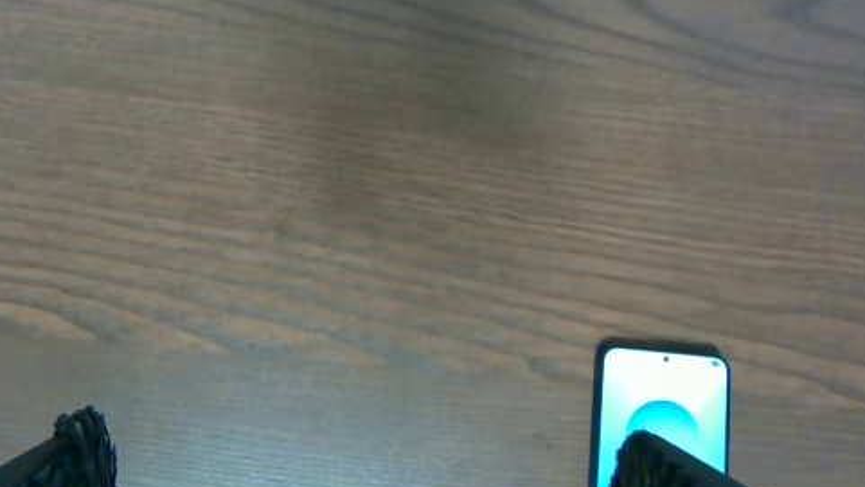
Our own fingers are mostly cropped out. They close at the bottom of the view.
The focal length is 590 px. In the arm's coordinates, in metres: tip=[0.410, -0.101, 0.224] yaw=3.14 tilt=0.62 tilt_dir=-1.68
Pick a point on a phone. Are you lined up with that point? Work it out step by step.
Phone: at (660, 394)
Going straight down, the gripper lands at: (327, 389)
Error right in the image ≈ 0.186 m
Error up in the image ≈ -0.001 m
Image right, in the arm's axes = (cos(yaw), sin(yaw)) = (cos(3.14), sin(3.14)) = (-1.000, 0.002)
Image up, in the arm's axes = (-sin(yaw), cos(yaw)) = (-0.002, -1.000)
Move = error right * image right + error up * image up = 0.186 * (-1.000, 0.002) + (-0.001) * (-0.002, -1.000) = (-0.186, 0.001) m
New position = tip + move = (0.410, -0.101) + (-0.186, 0.001) = (0.224, -0.100) m
Distance to move = sqrt((-0.186)^2 + 0.001^2) = 0.186 m
Lined up (within 0.02 m)? 0.186 >= 0.02, so no
